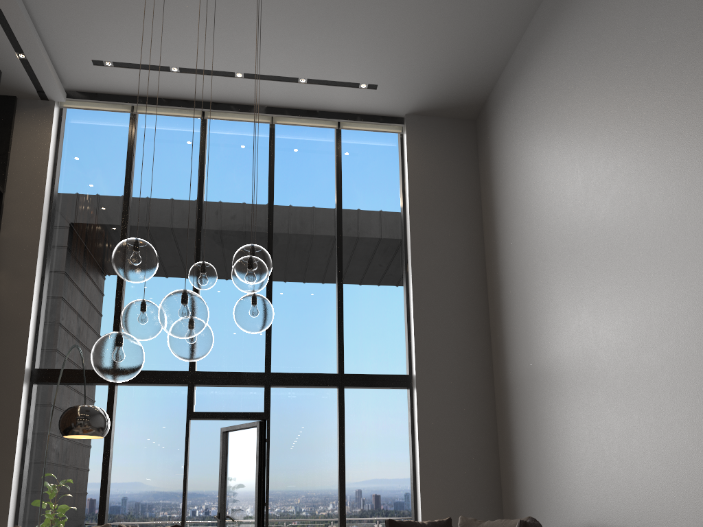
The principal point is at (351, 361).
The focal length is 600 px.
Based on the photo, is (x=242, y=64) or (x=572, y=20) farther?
(x=242, y=64)

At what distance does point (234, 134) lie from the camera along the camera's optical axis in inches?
303

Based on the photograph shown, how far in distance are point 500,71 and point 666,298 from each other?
4223 mm

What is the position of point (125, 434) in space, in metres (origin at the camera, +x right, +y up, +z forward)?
(-2.50, -0.82, 6.67)

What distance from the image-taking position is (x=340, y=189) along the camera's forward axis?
300 inches

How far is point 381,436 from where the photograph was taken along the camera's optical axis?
7084 millimetres

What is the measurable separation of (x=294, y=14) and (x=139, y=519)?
557cm

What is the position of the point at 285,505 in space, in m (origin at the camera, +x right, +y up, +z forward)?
(-0.74, -1.62, 6.75)

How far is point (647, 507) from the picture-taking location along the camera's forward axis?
4277 mm

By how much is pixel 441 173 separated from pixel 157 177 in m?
3.56

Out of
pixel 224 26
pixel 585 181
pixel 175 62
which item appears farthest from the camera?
pixel 175 62

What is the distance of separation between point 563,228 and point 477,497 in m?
3.09

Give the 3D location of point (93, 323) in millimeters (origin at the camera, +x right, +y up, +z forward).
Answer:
(-2967, 433, 6897)

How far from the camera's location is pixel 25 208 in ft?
22.3

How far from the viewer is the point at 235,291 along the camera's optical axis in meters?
7.23

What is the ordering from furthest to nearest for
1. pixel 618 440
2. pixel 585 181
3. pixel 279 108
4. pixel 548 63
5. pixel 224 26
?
pixel 279 108 > pixel 224 26 > pixel 548 63 > pixel 585 181 > pixel 618 440

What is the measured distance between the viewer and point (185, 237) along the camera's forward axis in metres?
7.29

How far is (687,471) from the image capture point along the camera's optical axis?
388cm

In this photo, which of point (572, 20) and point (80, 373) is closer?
point (572, 20)

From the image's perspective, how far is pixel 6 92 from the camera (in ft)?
23.0

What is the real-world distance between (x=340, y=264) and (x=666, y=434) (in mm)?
4361

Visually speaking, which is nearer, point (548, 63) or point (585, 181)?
point (585, 181)

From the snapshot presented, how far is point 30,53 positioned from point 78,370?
3.41m
